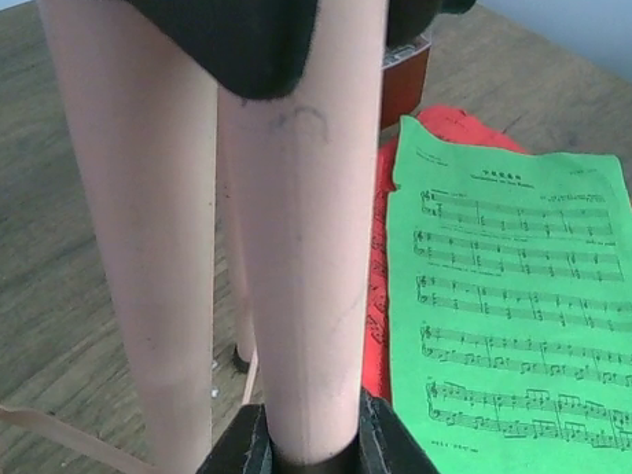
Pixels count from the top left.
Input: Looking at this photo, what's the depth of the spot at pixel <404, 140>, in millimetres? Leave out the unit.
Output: 479
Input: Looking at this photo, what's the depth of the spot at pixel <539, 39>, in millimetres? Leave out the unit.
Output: 649
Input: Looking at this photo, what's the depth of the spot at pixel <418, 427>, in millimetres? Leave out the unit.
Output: 319
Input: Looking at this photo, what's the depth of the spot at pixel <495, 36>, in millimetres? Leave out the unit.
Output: 639
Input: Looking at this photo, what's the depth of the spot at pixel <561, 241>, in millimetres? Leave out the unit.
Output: 438
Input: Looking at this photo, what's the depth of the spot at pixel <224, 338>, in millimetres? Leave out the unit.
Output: 345
